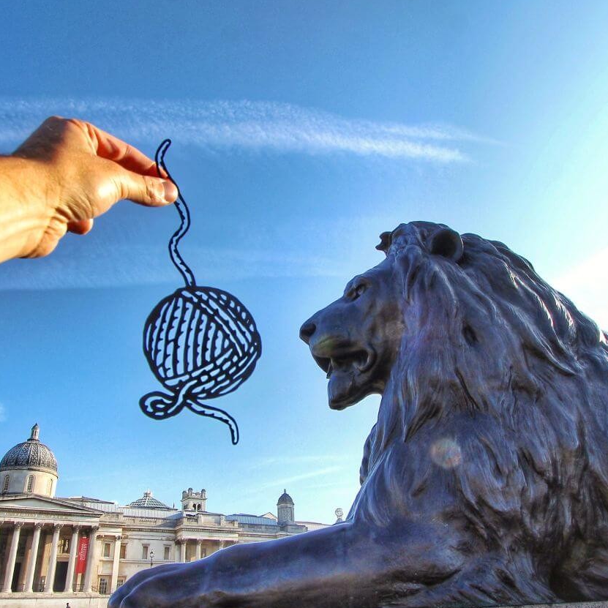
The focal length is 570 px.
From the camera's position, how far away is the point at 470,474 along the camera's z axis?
5.58 ft

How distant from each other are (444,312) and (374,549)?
86cm

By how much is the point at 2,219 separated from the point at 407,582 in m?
1.39

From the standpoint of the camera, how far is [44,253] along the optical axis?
43.8 inches

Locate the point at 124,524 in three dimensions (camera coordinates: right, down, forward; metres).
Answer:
(-15.08, 18.60, 47.96)

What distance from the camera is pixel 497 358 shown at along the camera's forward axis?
192 centimetres

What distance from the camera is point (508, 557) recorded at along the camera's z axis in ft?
5.39

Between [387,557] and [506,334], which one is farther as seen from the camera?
[506,334]

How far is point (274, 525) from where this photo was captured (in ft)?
182

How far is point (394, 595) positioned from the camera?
5.27 ft

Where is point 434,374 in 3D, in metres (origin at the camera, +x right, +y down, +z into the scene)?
(0.45, 0.24, 1.95)

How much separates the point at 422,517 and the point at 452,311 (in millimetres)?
735

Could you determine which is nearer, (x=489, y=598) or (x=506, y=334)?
(x=489, y=598)

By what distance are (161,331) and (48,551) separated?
1951 inches

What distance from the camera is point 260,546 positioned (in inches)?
70.3

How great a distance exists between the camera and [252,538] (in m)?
50.5

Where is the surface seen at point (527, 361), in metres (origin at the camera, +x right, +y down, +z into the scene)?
(0.76, 0.20, 1.93)

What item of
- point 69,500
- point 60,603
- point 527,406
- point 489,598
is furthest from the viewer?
point 69,500

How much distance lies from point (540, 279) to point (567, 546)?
103 centimetres

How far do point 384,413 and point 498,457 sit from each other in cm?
49

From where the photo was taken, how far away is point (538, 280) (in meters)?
2.30

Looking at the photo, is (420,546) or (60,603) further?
(60,603)

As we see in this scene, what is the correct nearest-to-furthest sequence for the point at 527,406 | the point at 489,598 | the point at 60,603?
the point at 489,598
the point at 527,406
the point at 60,603
